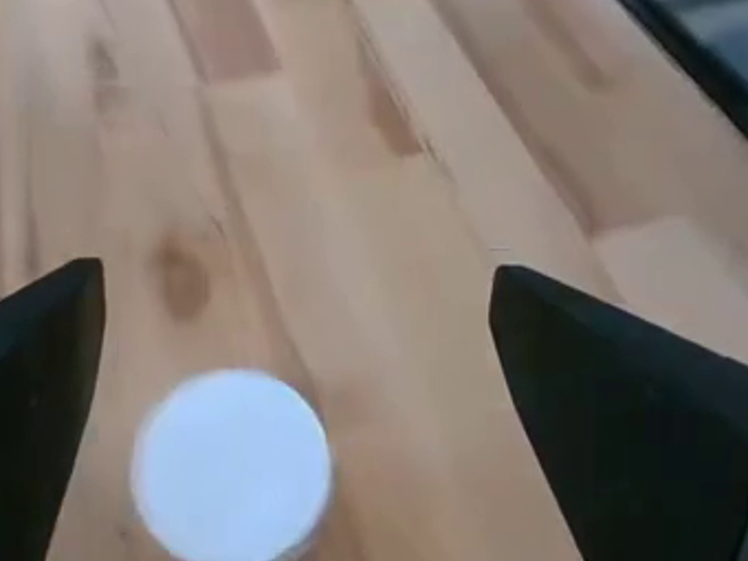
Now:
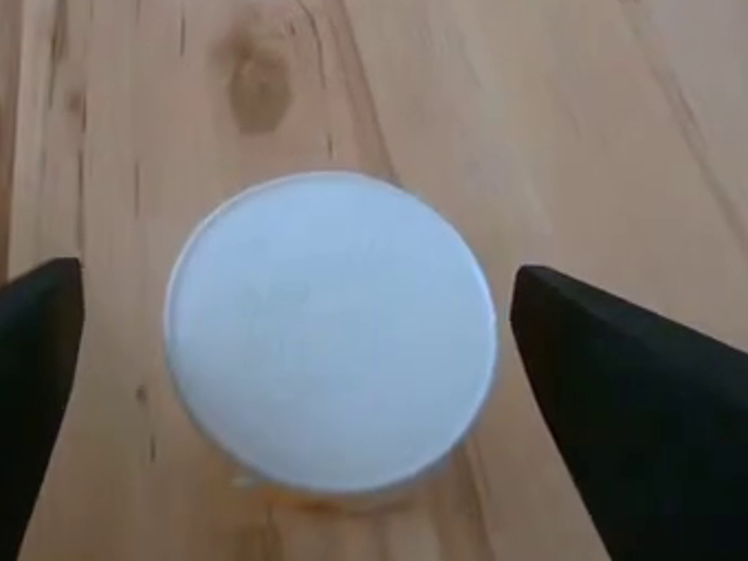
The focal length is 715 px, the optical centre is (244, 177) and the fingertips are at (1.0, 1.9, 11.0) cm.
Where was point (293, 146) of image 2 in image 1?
[215, 327]
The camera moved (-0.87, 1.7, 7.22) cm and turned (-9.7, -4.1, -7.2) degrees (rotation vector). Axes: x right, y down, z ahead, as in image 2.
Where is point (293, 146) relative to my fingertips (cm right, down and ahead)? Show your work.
Match in image 1: (215, 327)
Lens distortion: small
With the camera's turn undone = (215, 327) rotated by (9.7, 4.1, 7.2) degrees = (256, 202)
Disparity in y = 202 - 146 = 56 px
Pixels from centre = 202 - 177 = 25 px
Depth = (focal length * move down - pixels from centre * move ahead) / disparity = (715 * 1.7 - 25 * 7.22) / 56 = (1215.5 - 180.5) / 56 = 1035 / 56 = 18.5 cm
Right of the camera = (x - centre x) * depth / focal length = (293 - 244) * 18.5 / 715 = 1.3 cm
Down from the camera = (y - centre y) * depth / focal length = (146 - 177) * 18.5 / 715 = -0.8 cm
From the fingertips = (right, down, depth) - fingertips = (1.3, -0.8, 18.5) - (1.0, 1.9, 11.0) = (0.3, -2.7, 7.5) cm
Between the fingers? no
